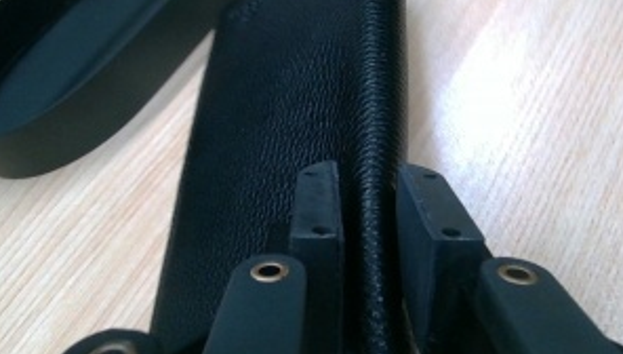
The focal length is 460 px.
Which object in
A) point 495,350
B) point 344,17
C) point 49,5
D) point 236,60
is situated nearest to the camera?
point 495,350

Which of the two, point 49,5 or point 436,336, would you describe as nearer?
point 436,336

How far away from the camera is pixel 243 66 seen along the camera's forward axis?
0.191 metres

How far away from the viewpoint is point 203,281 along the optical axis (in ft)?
0.426

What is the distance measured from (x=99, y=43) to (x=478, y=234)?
281mm

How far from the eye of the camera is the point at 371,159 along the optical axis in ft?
0.363

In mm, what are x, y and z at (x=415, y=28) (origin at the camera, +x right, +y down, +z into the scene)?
(45, -64, 194)

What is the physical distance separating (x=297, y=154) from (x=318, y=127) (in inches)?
0.41

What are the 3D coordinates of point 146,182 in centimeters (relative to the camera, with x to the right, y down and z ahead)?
(-7.3, 0.2, 20.5)

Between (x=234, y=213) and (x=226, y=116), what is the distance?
5.2 cm

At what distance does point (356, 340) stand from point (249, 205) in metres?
0.063

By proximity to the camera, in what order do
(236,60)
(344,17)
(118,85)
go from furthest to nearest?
1. (118,85)
2. (236,60)
3. (344,17)

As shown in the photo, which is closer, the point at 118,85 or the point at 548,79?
the point at 548,79

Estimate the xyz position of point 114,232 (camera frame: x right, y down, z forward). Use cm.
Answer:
(-8.3, 2.4, 19.6)

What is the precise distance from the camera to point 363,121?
0.122 meters

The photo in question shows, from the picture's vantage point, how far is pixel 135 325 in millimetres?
166

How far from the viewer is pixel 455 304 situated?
7.6 centimetres

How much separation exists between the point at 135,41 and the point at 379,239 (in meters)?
0.175

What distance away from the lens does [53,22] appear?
32.1 centimetres

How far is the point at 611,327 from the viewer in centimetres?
11.3

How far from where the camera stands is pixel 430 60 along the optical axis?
0.182 m

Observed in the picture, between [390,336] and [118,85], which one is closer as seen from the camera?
[390,336]

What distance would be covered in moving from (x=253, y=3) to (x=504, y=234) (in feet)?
0.499
